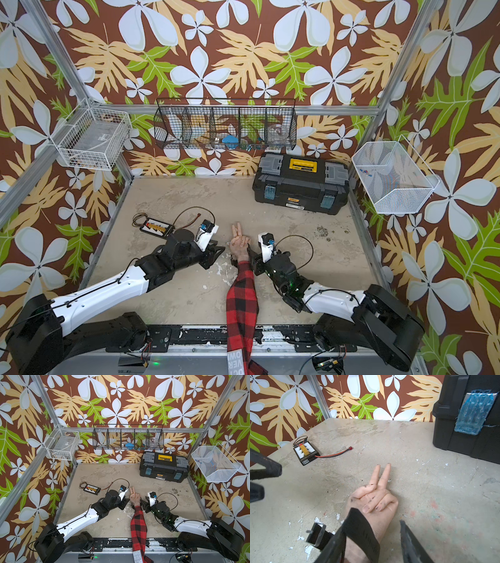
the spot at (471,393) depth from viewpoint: 0.217 metres
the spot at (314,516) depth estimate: 0.252 metres
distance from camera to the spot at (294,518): 0.257 metres
